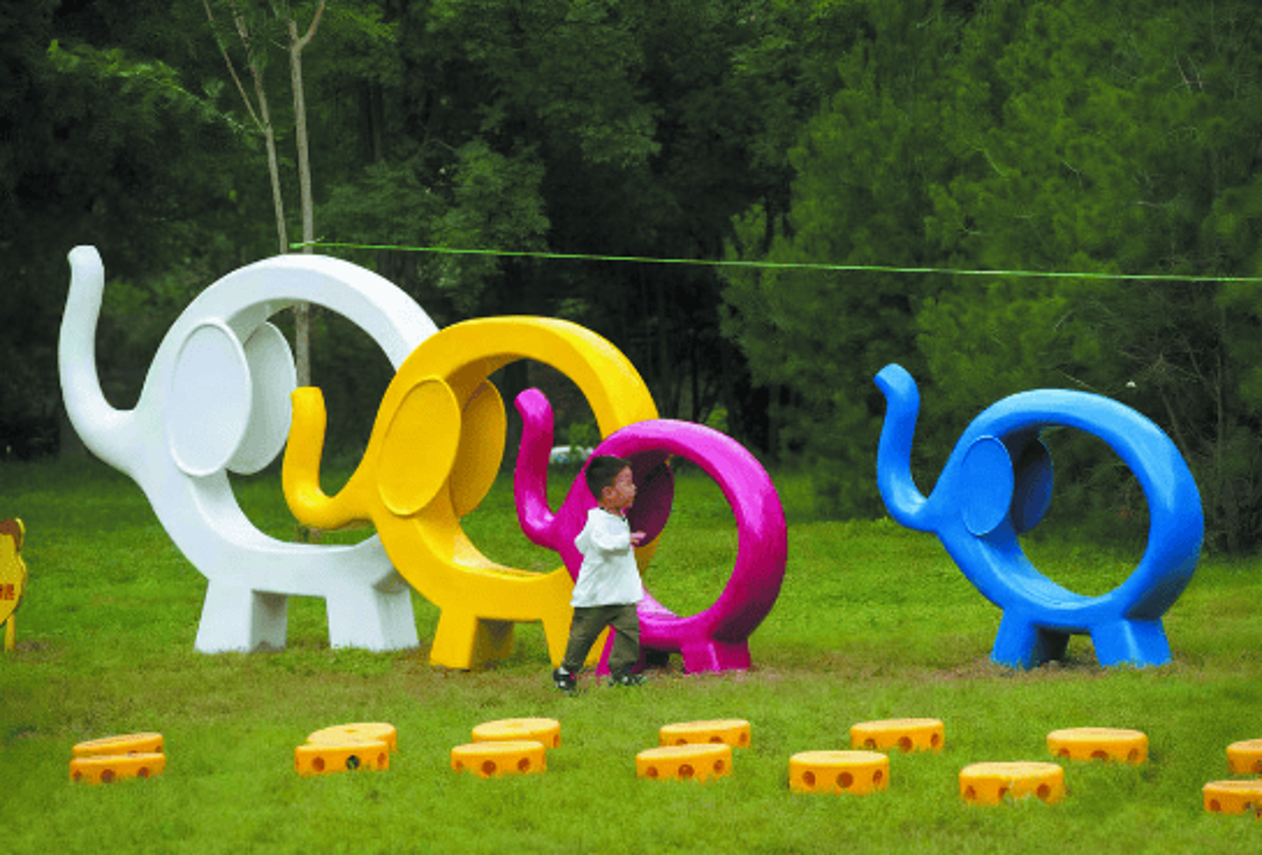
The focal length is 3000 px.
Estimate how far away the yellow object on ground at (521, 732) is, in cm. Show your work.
Edges: (473, 727), (560, 734)
Physical span ~ 39.0 cm
Span in pixels = sqrt((560 - 473)**2 + (734 - 727)**2) = 87 px
Distance from the camera = focal length * physical span / span in pixels = 3000 * 39.0 / 87 = 1344.8 cm
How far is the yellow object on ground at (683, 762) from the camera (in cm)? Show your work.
Edges: (635, 762), (732, 762)
Physical span ~ 38.8 cm
Span in pixels = 732 - 635 = 97 px
Distance from the camera = focal length * physical span / span in pixels = 3000 * 38.8 / 97 = 1200.0 cm
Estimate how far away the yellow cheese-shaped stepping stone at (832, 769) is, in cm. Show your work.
Edges: (788, 772), (888, 772)
Physical span ~ 38.9 cm
Span in pixels = 888 - 788 = 100 px
Distance from the camera = focal length * physical span / span in pixels = 3000 * 38.9 / 100 = 1167.0 cm
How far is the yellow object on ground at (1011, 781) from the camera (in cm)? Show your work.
Edges: (959, 784), (1064, 781)
Physical span ~ 39.2 cm
Span in pixels = sqrt((1064 - 959)**2 + (784 - 781)**2) = 105 px
Distance from the camera = focal length * physical span / span in pixels = 3000 * 39.2 / 105 = 1120.0 cm
